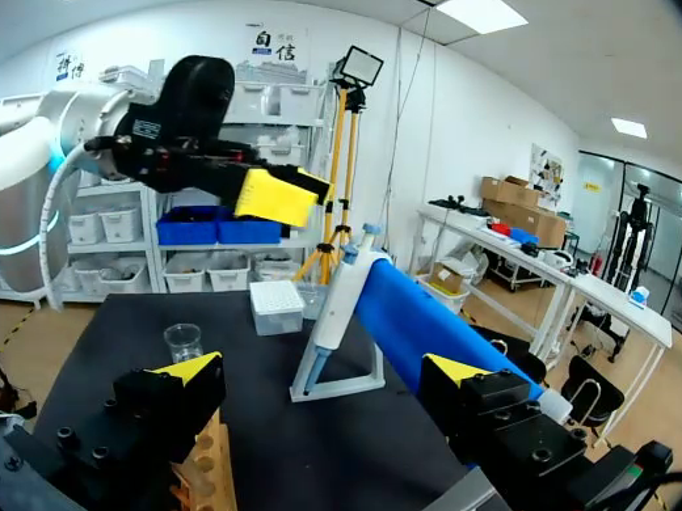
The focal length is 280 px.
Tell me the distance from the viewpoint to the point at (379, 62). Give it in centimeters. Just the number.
142.1
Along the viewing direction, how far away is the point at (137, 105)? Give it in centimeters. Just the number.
15.5
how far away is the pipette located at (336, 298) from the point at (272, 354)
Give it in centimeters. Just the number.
29.1
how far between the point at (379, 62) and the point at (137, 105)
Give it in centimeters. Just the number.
172.2
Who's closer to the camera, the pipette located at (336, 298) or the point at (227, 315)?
pipette located at (336, 298)
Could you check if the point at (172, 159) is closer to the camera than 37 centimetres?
yes
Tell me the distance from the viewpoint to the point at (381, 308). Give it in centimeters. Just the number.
26.0
